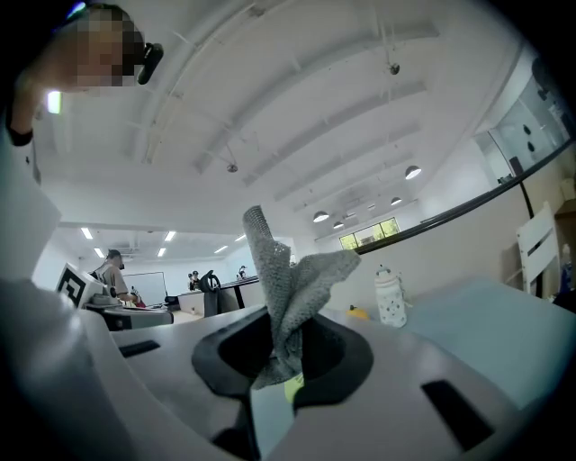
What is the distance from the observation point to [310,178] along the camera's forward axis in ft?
13.653

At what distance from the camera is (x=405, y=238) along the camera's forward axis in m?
0.433

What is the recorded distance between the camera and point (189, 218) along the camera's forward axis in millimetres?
2319

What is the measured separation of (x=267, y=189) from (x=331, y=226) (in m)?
3.568

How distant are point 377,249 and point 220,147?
118.26 inches

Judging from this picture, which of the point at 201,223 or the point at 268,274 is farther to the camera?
the point at 201,223

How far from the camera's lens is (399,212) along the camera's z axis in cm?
503.5

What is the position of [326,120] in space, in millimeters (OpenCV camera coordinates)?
(892, -2604, 2466)

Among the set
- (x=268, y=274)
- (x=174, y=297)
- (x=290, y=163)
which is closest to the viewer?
(x=268, y=274)

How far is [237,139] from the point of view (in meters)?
2.297

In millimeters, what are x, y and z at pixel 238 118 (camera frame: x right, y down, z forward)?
(-873, -2093, 1909)

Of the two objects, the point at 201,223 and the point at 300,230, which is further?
the point at 300,230

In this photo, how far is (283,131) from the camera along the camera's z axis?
2.560 metres

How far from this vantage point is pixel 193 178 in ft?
8.227

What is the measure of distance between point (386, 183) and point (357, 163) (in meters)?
1.985

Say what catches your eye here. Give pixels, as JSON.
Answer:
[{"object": "grey cloth", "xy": [289, 279]}]

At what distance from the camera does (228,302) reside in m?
0.949

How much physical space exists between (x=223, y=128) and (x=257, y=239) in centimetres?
284.3
